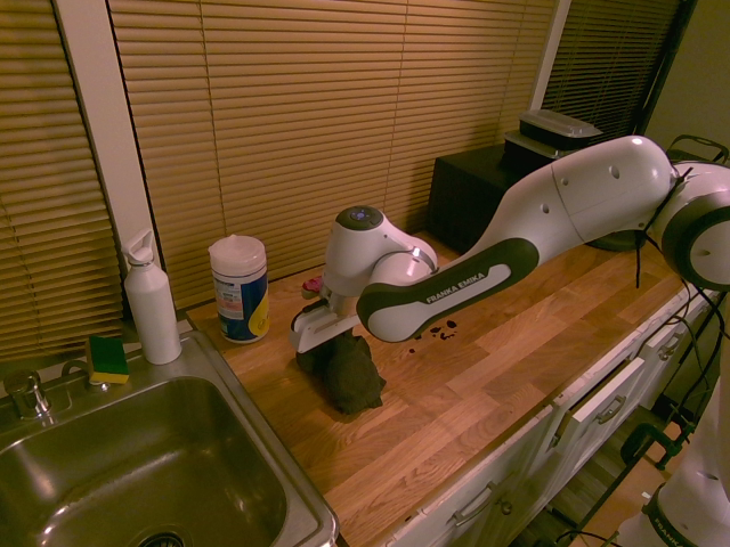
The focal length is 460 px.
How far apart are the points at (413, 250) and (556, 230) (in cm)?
21.0
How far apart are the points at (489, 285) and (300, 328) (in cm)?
32.7
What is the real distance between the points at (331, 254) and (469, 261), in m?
0.224
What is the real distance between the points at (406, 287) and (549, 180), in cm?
22.0
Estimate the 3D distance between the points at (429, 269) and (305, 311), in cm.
21.2
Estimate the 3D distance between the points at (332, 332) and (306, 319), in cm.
7.8
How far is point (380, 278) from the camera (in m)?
0.646
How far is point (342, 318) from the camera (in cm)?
80.4
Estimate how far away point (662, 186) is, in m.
0.497
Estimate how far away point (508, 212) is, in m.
0.566
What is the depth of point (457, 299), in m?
0.592
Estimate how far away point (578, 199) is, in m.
0.525
